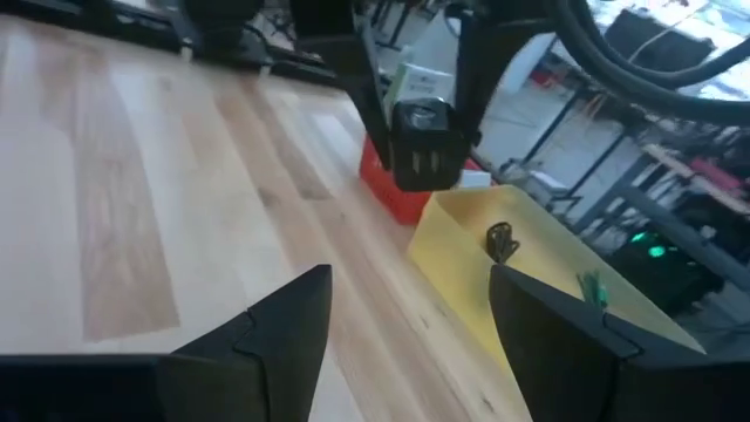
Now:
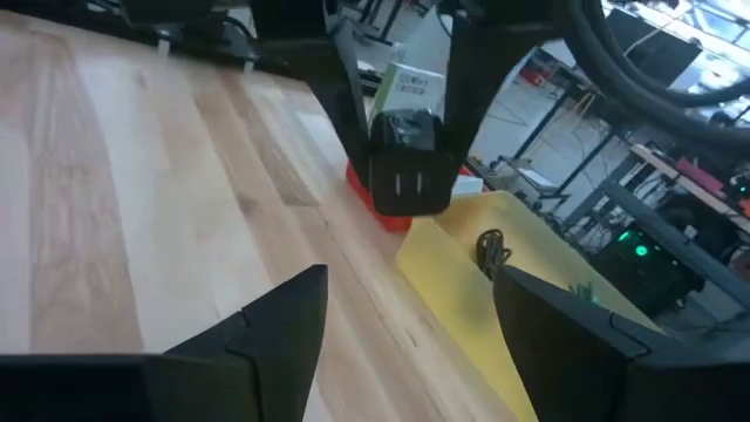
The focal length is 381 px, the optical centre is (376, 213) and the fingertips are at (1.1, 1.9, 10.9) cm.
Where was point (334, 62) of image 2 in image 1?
[361, 56]
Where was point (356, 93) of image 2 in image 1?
[378, 85]
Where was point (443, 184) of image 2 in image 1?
[456, 160]
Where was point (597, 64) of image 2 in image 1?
[585, 53]
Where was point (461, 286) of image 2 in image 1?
[472, 275]
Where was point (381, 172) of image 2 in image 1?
[401, 151]
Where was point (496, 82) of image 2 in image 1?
[494, 72]
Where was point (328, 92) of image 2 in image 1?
[355, 83]
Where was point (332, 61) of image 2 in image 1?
[358, 55]
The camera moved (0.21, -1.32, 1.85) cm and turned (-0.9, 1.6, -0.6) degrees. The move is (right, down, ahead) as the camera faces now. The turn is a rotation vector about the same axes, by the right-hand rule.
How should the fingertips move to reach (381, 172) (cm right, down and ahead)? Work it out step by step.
In image 1: (401, 151)
Lens distortion: small
With the camera's turn undone = (401, 151) rotated by (0.9, -1.6, 0.6) degrees = (391, 145)
Shift in y = 145 − 172 = -27 px
Pixels from centre = 145 − 213 = -68 px
Depth = (focal length × move down − pixels from centre × move ahead) ÷ shift = (381 × (-1.32) − (-68) × 1.85) ÷ (-27) = (-502.92 − (-125.8)) ÷ (-27) = -377.12 ÷ (-27) = 14.0 cm
Right of the camera = (x − centre x) × depth ÷ focal length = (381 − 376) × 14.0 ÷ 381 = 0.2 cm
Down from the camera = (y − centre y) × depth ÷ focal length = (172 − 213) × 14.0 ÷ 381 = -1.5 cm
From the fingertips = (right, down, depth) − fingertips = (0.2, -1.5, 14.0) − (1.1, 1.9, 10.9) = (-0.9, -3.4, 3.1) cm
Between the fingers? no
